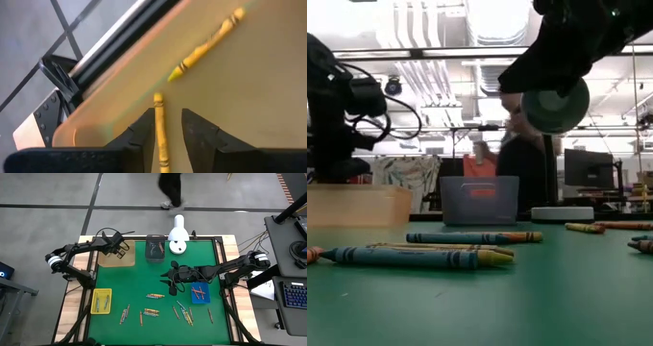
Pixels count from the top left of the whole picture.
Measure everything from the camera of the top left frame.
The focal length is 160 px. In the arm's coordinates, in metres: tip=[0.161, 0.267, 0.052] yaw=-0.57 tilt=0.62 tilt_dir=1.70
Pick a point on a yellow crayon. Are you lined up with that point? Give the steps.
Yellow crayon: at (161, 134)
Going straight down, the gripper lands at: (186, 112)
Gap right in the picture ≈ -0.025 m
Gap up in the picture ≈ -0.023 m
Picture right, in the arm's axes = (cos(yaw), sin(yaw)) = (cos(-0.57), sin(-0.57)) = (0.842, -0.540)
Picture up, in the arm's axes = (-sin(yaw), cos(yaw)) = (0.540, 0.842)
Move = gap right × picture right + gap up × picture up = -0.025 × (0.842, -0.540) + (-0.023) × (0.540, 0.842) = (-0.033, -0.006) m
Goal = tip + move = (0.161, 0.267) + (-0.033, -0.006) = (0.128, 0.261) m
Distance to move = √((-0.033)² + (-0.006)²) = 0.034 m
Lined up (within 0.02 m)? 0.034 ≥ 0.02, so no
